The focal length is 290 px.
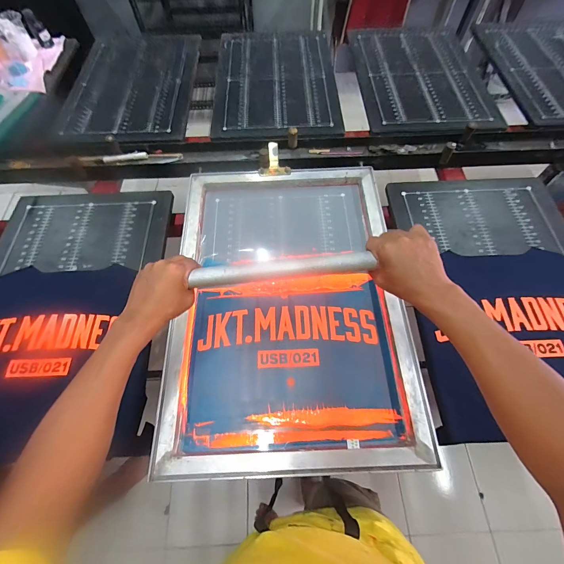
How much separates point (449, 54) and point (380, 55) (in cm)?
23.8

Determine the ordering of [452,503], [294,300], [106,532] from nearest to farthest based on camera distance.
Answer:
[294,300] < [106,532] < [452,503]

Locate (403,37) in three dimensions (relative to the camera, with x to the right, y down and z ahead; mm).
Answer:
(429, -866, 1040)

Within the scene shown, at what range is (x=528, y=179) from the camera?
753 millimetres

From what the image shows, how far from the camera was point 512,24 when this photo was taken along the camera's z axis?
1042 mm

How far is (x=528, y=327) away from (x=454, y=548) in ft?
3.236

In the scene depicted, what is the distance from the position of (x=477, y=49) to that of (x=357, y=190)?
2.581ft

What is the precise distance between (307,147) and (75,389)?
0.748 meters

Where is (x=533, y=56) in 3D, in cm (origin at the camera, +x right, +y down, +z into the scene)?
(84.5, -75.8, 98.6)

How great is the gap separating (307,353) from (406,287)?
0.261 meters

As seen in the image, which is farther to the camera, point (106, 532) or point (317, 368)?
point (106, 532)

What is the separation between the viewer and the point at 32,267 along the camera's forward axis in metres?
0.652

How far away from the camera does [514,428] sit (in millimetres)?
303

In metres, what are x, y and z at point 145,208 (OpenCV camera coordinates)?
(-0.346, -0.186, 0.745)

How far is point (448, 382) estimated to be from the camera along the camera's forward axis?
547 mm

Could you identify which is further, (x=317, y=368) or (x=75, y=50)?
(x=75, y=50)

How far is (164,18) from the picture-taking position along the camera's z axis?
1.814 m

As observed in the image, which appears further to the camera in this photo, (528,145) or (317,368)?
(528,145)

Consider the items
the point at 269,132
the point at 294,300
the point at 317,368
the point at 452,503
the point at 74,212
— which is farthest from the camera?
the point at 452,503

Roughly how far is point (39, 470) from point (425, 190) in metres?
0.867

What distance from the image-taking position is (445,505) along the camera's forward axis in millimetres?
1126

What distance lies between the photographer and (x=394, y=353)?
0.555m

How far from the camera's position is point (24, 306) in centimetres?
62.2
